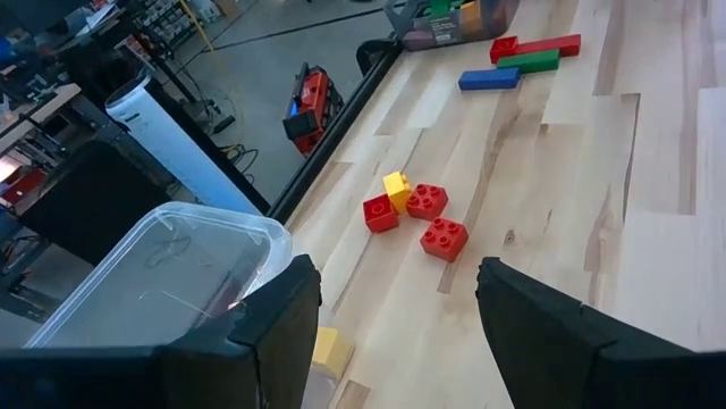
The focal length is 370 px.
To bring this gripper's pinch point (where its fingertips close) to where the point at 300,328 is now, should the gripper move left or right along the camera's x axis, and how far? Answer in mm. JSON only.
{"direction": "left", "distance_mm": 25}

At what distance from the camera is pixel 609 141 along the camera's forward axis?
0.353 m

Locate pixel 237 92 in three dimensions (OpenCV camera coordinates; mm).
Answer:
(-1169, -1047, 3328)

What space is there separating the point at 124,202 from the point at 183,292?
7.583 ft

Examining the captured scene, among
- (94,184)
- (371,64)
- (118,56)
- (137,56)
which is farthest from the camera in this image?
(137,56)

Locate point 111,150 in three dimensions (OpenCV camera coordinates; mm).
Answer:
(-1503, -339, 2149)

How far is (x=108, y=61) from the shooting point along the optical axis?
8.882 feet

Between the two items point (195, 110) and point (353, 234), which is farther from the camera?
point (195, 110)

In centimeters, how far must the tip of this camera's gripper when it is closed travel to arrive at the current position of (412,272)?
24.9

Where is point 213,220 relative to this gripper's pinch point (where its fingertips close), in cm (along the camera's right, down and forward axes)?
(-12.5, -0.9, 16.6)

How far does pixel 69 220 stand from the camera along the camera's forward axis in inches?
80.30

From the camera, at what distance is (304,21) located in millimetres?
3874

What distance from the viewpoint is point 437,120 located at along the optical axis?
0.486m

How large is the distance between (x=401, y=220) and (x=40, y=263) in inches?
135.84

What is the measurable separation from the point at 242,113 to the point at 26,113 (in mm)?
1328

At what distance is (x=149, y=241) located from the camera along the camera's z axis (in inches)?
12.32

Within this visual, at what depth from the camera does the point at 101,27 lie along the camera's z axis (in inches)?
96.85

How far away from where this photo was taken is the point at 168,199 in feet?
8.177

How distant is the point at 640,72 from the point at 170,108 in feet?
3.531

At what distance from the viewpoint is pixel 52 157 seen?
2.490 m

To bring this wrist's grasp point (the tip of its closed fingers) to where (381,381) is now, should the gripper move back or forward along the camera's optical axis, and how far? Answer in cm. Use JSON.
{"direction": "forward", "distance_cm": 18.9}

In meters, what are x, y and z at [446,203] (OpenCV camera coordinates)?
(0.084, -0.004, 0.387)

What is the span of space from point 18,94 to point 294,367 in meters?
3.420

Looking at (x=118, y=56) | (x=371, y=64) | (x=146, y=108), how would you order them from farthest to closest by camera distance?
(x=118, y=56)
(x=146, y=108)
(x=371, y=64)

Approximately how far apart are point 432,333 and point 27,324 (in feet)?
9.885

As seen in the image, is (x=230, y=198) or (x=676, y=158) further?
(x=230, y=198)

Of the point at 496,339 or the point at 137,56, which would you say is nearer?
the point at 496,339
